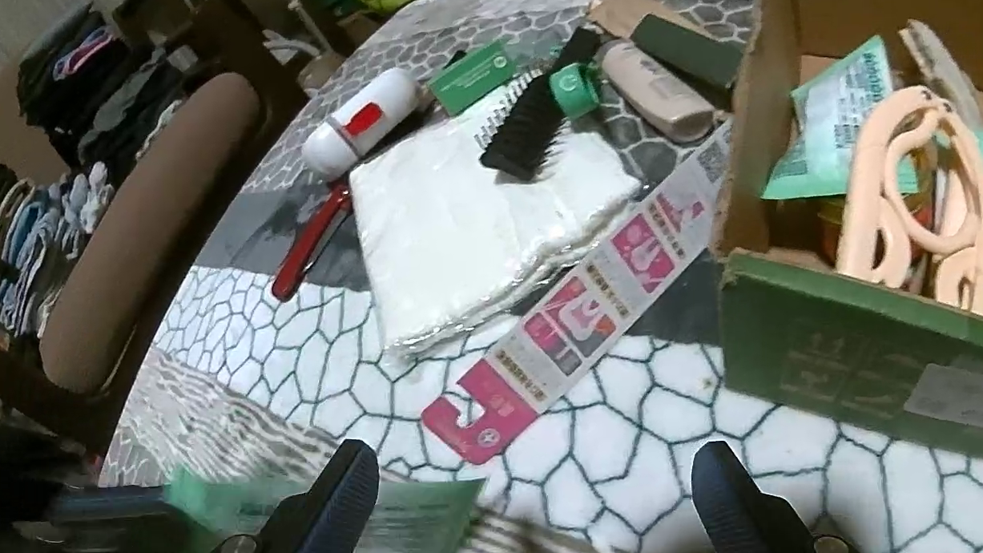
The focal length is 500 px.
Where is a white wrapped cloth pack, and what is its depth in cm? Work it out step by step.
Position in the image: (489, 220)
Edge pixels: (368, 275), (602, 137)
Size in pixels = sqrt((602 - 368)**2 + (275 - 137)**2) = 272 px
Physical size ~ 15.4 cm
Distance from the camera = focal length * physical size / size in pixels = 500 * 15.4 / 272 = 28.3 cm
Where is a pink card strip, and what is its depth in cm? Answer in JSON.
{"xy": [585, 300], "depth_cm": 21.1}
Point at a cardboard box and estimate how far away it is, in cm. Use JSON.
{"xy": [937, 365], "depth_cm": 10.1}
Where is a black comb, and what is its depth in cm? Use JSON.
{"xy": [525, 132], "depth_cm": 26.3}
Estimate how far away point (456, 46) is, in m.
0.432
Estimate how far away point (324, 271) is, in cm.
32.7
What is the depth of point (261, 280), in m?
0.355
